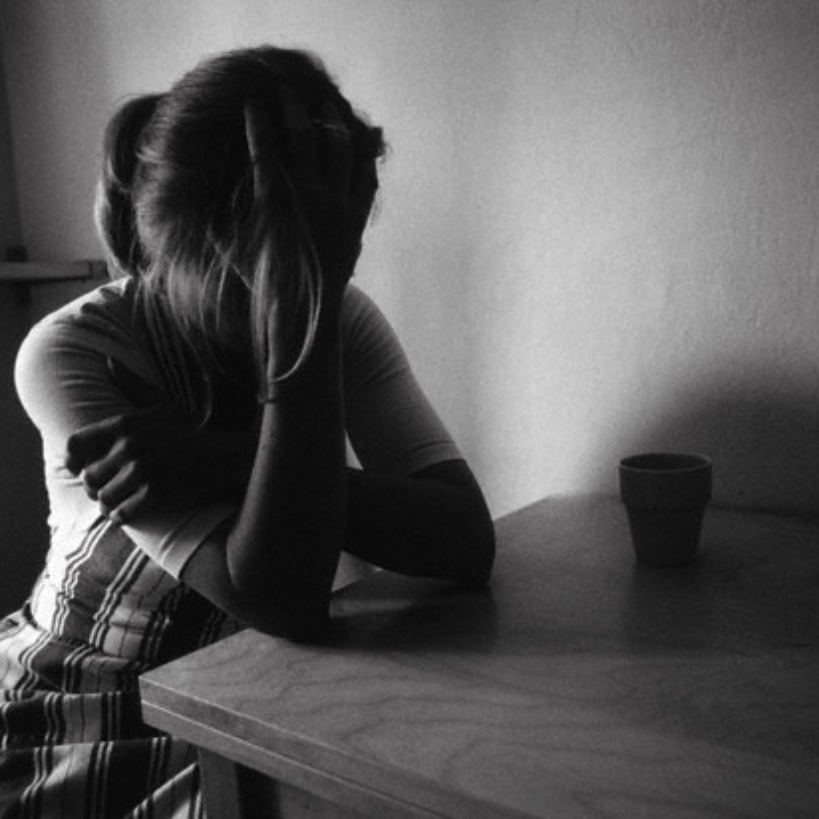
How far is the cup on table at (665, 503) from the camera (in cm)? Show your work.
Opposite edges: (665, 452), (665, 567)
Real size ~ 10.4 cm
Apparent size = 567 - 452 = 115 px
Focal length ~ 920 px
Distance = focal length * real size / apparent size = 920 * 10.4 / 115 = 83.2 cm
